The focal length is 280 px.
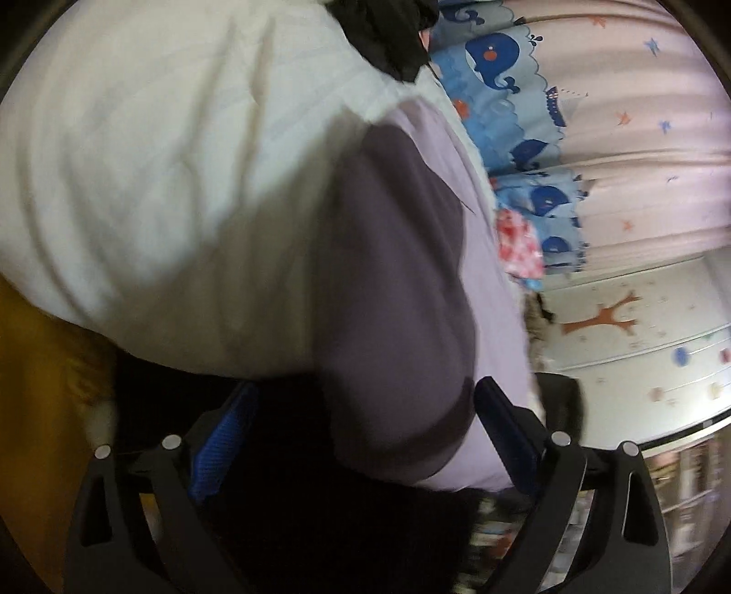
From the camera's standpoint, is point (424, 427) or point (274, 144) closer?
point (424, 427)

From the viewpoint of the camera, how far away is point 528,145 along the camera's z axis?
3.296 ft

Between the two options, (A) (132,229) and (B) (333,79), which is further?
(B) (333,79)

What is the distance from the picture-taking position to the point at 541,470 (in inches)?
2.37

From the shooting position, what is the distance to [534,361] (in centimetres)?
115.8

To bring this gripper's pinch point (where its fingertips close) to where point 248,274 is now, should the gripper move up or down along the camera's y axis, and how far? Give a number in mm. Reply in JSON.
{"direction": "up", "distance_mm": 51}

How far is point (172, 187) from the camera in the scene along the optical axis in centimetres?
9.9

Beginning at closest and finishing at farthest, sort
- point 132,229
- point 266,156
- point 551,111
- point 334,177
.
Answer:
point 132,229, point 266,156, point 334,177, point 551,111

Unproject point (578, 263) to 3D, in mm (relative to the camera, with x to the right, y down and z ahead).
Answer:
(1392, -281, 1446)

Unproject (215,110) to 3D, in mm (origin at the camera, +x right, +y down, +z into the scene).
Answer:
(-87, -113, 114)

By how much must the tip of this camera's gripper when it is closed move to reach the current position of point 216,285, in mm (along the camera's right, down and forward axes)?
(-73, -45, -8)

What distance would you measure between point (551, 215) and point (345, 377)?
59.85 inches

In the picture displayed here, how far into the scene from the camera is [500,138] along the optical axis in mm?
1010

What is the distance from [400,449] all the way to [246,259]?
0.379ft

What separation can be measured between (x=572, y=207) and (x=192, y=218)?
5.108 feet

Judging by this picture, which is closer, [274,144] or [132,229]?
[132,229]

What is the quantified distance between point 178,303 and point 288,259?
0.228ft

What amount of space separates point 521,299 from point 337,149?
4.092ft

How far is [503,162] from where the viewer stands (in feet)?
3.698

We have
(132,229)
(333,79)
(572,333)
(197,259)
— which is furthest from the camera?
(572,333)

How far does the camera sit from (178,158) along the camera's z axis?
101mm

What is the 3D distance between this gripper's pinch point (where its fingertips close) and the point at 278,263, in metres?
0.081

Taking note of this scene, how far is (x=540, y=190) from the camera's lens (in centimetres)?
106.1

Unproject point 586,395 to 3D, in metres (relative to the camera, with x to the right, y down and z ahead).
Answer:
(1.417, 0.572, 1.328)

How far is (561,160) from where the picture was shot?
102.8 cm

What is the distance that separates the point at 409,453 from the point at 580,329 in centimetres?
205.5

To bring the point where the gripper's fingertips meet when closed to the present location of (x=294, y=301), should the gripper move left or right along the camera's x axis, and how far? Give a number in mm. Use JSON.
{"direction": "left", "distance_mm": 42}
